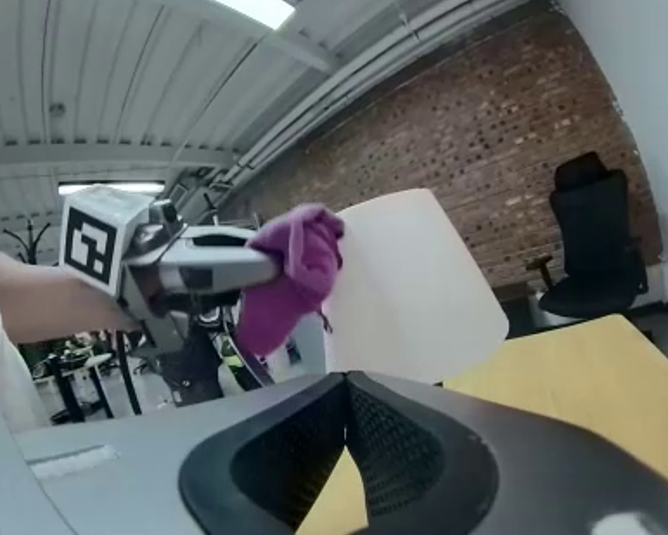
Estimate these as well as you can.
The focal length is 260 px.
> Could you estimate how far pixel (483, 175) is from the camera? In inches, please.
Close to 68.9 inches.
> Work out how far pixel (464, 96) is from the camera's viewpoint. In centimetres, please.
167.6 centimetres.
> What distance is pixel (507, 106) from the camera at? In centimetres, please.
I'd say 150.2 centimetres.
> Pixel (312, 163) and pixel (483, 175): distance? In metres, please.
It comes to 1.776 metres.
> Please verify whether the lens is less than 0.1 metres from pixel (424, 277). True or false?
False
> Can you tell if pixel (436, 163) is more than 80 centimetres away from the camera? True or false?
True
